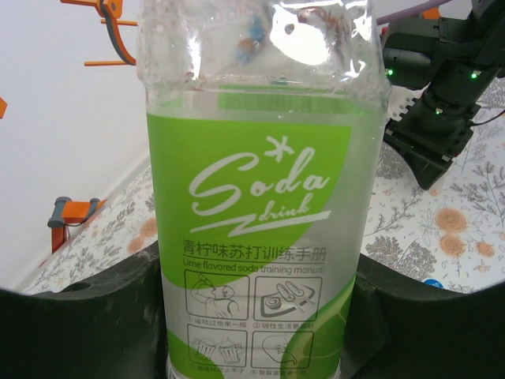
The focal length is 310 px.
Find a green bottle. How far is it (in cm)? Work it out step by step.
Location: (260, 238)
Opposite edges: (154, 189), (372, 189)
Apparent size = 372 - 154 = 218 px
Physical size ~ 5.1 cm
Distance from the camera = focal length * physical size / apparent size = 310 * 5.1 / 218 = 7.3 cm
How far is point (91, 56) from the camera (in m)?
0.545
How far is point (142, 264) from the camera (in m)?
0.090
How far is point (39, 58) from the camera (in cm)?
48.7
